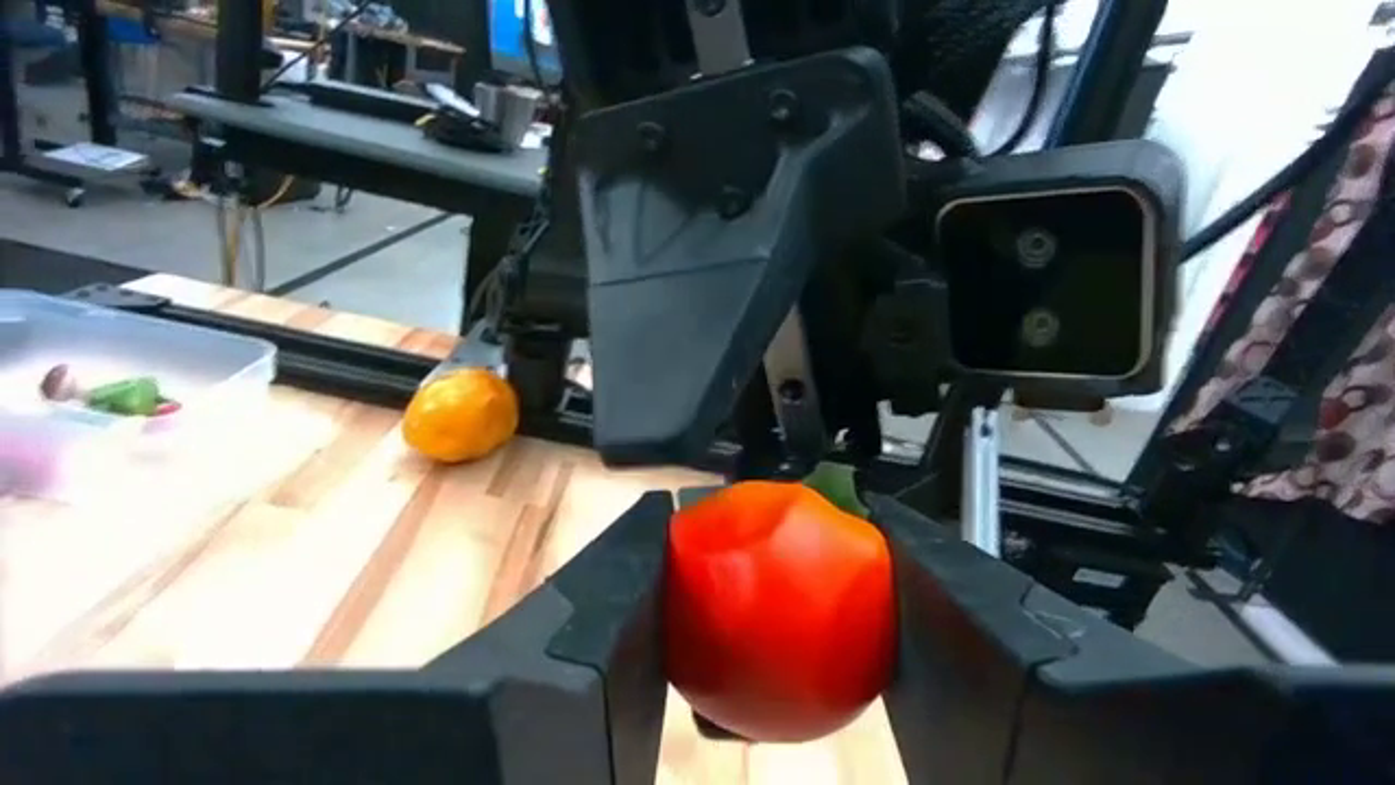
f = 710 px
Input: Reading the objects left to right like words in a sentence, does the red tomato at (777, 585) come before or after the orange fruit at (463, 411)?
Output: after
Input: Going sideways from the left border of the picture to the red tomato at (777, 585), would the path cross the orange fruit at (463, 411)'s horizontal position?
Output: yes
Input: Is `depth(the orange fruit at (463, 411)) - depth(the red tomato at (777, 585))` negative or positive?
Output: positive
